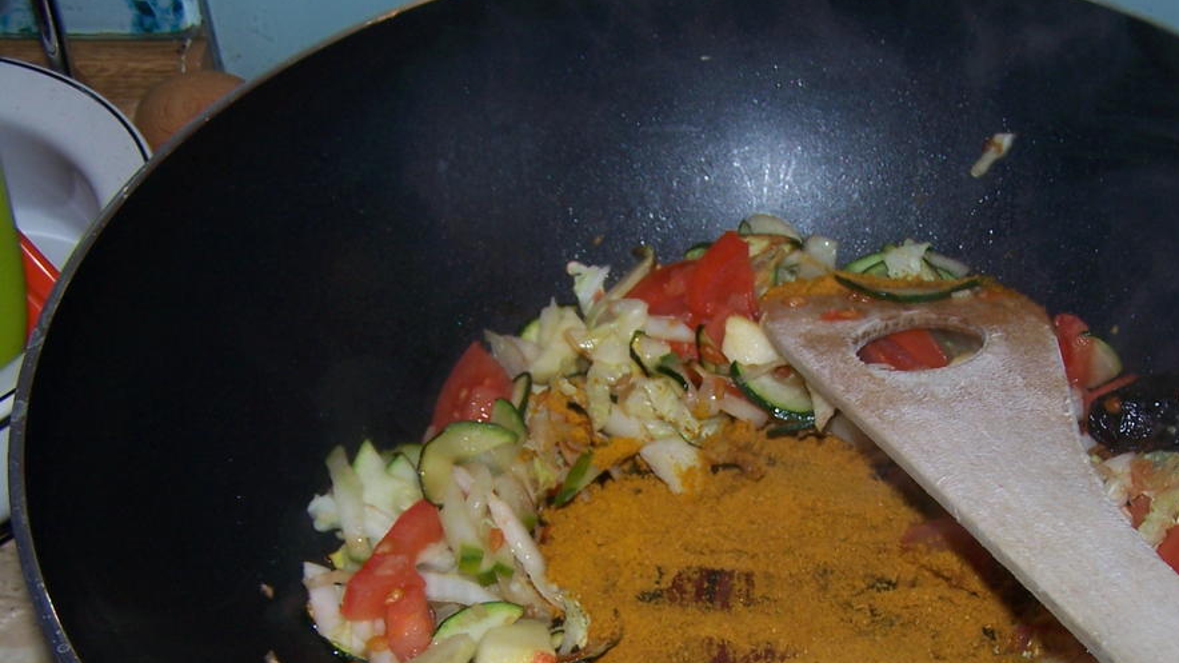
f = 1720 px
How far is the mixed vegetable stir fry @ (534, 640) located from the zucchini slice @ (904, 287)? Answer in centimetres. Around 12.1 centimetres.
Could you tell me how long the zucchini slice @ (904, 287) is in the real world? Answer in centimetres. 3.1 centimetres end to end.
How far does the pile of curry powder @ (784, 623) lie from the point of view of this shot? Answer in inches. Looks like 14.5 inches.
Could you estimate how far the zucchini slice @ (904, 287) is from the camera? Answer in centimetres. Around 40.2 centimetres.
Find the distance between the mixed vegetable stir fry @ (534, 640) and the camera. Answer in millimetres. 362 millimetres.
